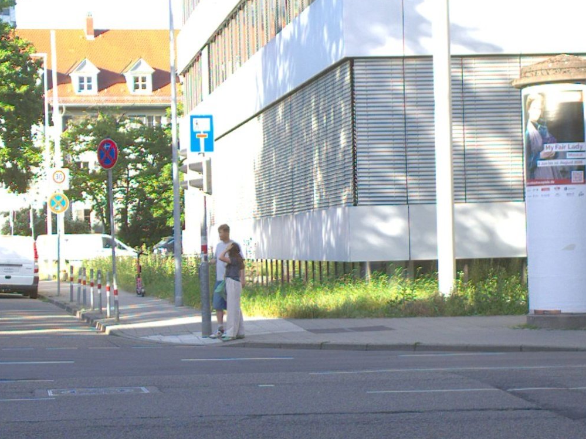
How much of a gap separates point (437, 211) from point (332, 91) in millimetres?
6464

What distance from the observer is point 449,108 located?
42.5m

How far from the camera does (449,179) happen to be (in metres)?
42.5

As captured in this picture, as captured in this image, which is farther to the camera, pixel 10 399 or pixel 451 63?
pixel 451 63

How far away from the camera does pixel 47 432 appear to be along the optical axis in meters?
15.8

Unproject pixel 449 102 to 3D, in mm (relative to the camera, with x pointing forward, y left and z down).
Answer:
(42552, -3288, -2456)

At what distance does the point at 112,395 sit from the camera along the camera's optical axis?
1953cm

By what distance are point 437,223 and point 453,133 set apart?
1.92 metres

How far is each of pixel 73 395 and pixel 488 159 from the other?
2390 centimetres

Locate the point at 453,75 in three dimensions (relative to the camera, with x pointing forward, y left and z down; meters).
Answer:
(42.56, -3.37, -3.01)

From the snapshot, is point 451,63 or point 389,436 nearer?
point 389,436

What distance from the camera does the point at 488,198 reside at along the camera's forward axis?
1677 inches

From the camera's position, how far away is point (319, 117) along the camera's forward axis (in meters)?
50.1

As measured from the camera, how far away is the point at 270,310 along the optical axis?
37450 mm

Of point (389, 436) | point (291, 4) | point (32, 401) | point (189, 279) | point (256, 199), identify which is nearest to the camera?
point (389, 436)

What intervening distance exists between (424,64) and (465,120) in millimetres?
4267

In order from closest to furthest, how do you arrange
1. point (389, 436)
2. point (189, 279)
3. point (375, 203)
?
point (389, 436) < point (375, 203) < point (189, 279)

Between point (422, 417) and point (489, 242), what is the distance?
85.0ft

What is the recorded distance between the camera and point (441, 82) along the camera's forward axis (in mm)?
42495

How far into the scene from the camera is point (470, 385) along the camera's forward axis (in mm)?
19889

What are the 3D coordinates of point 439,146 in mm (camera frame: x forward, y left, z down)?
(42495, -3074, -1530)

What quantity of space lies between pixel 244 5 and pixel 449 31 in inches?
993

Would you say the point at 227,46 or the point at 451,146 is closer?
the point at 451,146
